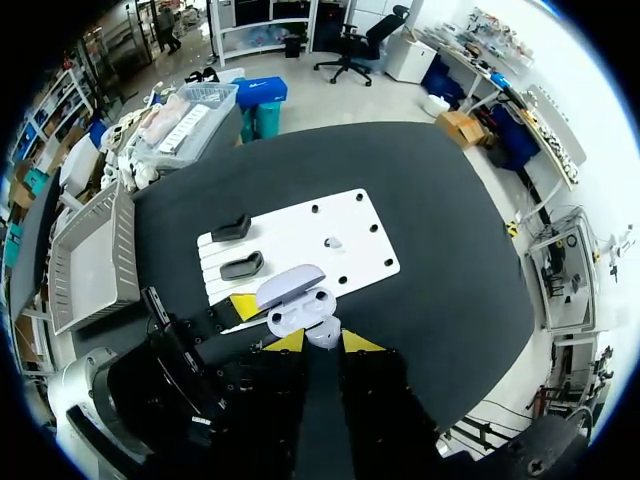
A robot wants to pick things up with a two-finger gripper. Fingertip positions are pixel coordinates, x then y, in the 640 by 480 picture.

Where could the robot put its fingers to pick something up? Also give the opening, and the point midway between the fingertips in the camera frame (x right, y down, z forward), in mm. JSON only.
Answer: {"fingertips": [[240, 255], [250, 286]], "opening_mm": 48, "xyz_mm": [-114, 28, 290]}

